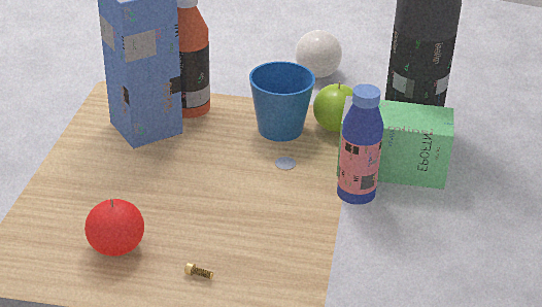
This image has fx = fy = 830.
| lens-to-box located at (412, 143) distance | 37.1 inches |
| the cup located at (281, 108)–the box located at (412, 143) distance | 6.6 inches |
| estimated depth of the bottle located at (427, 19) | 37.0 inches |
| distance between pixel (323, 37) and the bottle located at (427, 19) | 8.9 inches |
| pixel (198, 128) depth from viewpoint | 41.9 inches |
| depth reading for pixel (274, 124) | 40.3 inches |
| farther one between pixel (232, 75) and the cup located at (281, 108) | Pixel (232, 75) |
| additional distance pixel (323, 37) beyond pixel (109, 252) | 11.4 inches |
